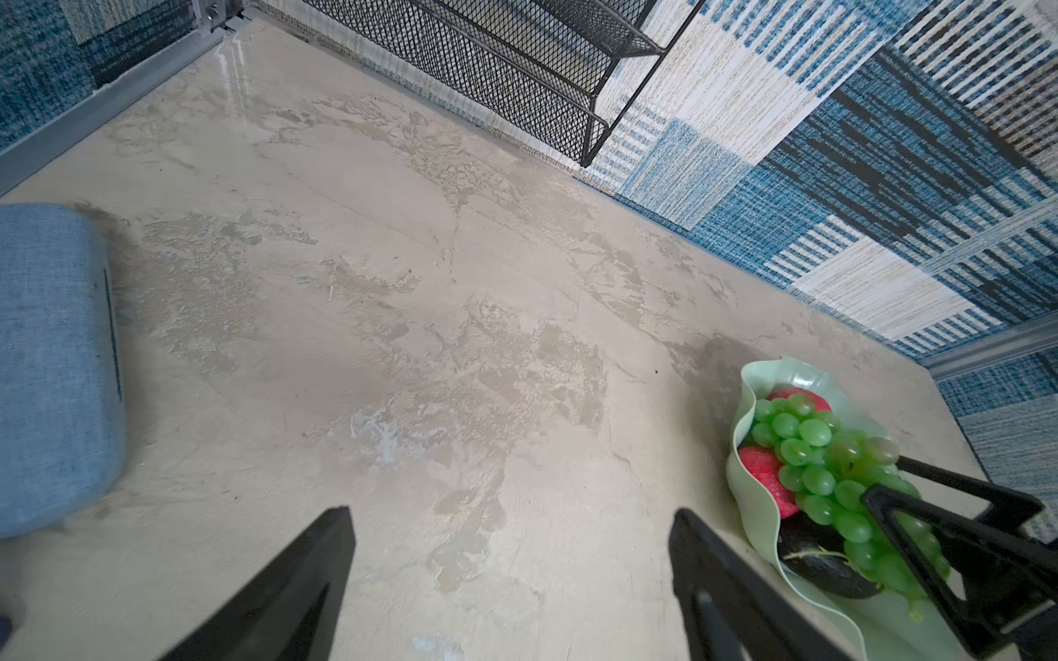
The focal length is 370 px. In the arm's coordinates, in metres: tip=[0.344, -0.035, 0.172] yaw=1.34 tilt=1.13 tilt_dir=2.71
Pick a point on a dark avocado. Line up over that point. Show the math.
Dark avocado: at (828, 572)
Where the gripper would land: (396, 573)
Offset right in the image ≈ 0.320 m
Offset up in the image ≈ 0.002 m
Image right, in the arm's axes = (cos(yaw), sin(yaw)) = (cos(1.34), sin(1.34)) = (0.229, 0.973)
Image up, in the arm's axes = (-sin(yaw), cos(yaw)) = (-0.973, 0.229)
Move = offset right × image right + offset up × image up = 0.320 × (0.229, 0.973) + 0.002 × (-0.973, 0.229) = (0.071, 0.312) m
Target = tip + move = (0.344, -0.035) + (0.071, 0.312) = (0.415, 0.277) m
Length of the move = √(0.071² + 0.312²) = 0.320 m
Lined up before the move (within 0.02 m)? 0.320 ≥ 0.02, so no
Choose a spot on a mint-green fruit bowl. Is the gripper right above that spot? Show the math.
Mint-green fruit bowl: at (876, 623)
Where the gripper would land: (396, 573)
Offset right in the image ≈ 0.371 m
Offset up in the image ≈ -0.028 m
Image right, in the arm's axes = (cos(yaw), sin(yaw)) = (cos(1.34), sin(1.34)) = (0.229, 0.973)
Image up, in the arm's axes = (-sin(yaw), cos(yaw)) = (-0.973, 0.229)
Move = offset right × image right + offset up × image up = 0.371 × (0.229, 0.973) + (-0.028) × (-0.973, 0.229) = (0.112, 0.355) m
Target = tip + move = (0.344, -0.035) + (0.112, 0.355) = (0.456, 0.320) m
Length of the move = √(0.112² + 0.355²) = 0.372 m
Lined up (within 0.02 m)? 0.372 ≥ 0.02, so no
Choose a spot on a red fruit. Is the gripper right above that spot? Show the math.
Red fruit: at (762, 462)
Where the gripper would land: (396, 573)
Offset right in the image ≈ 0.279 m
Offset up in the image ≈ 0.074 m
Image right, in the arm's axes = (cos(yaw), sin(yaw)) = (cos(1.34), sin(1.34)) = (0.229, 0.973)
Image up, in the arm's axes = (-sin(yaw), cos(yaw)) = (-0.973, 0.229)
Move = offset right × image right + offset up × image up = 0.279 × (0.229, 0.973) + 0.074 × (-0.973, 0.229) = (-0.008, 0.288) m
Target = tip + move = (0.344, -0.035) + (-0.008, 0.288) = (0.336, 0.253) m
Length of the move = √((-0.008)² + 0.288²) = 0.288 m
Lined up (within 0.02 m)? 0.288 ≥ 0.02, so no
